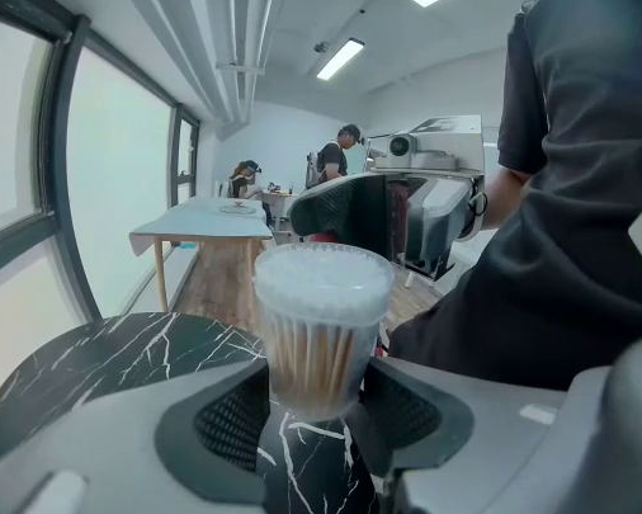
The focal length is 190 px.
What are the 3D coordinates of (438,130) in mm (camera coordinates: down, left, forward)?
(-112, -103, 136)

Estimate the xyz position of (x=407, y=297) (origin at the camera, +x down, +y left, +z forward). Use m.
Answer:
(0.493, -1.071, 2.206)

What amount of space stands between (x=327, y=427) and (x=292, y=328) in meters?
0.357

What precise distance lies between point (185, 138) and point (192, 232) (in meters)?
2.213

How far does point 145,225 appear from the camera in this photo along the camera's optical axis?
87.5 cm

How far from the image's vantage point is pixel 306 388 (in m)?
0.071

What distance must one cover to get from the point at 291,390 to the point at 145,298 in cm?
182.3

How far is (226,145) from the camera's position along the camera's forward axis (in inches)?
124.39

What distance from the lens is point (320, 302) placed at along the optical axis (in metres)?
0.060

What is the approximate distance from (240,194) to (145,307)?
1.796 meters

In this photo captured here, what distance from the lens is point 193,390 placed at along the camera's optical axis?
0.049m

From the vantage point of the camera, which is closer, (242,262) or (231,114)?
(242,262)

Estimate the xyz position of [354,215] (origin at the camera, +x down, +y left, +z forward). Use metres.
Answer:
(-0.036, -0.029, 0.163)

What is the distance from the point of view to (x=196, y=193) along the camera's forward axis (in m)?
2.692

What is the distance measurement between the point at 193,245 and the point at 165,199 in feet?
2.227

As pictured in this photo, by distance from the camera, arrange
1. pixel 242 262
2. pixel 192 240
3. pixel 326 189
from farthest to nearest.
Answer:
pixel 242 262
pixel 192 240
pixel 326 189

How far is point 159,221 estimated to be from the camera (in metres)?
0.984

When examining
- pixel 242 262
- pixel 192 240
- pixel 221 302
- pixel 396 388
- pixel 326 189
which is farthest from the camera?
pixel 242 262

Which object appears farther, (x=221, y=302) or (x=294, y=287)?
(x=221, y=302)

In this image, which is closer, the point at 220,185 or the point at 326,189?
the point at 326,189

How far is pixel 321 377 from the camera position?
68 mm

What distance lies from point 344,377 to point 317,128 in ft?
15.001

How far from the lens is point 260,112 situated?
317.4 centimetres
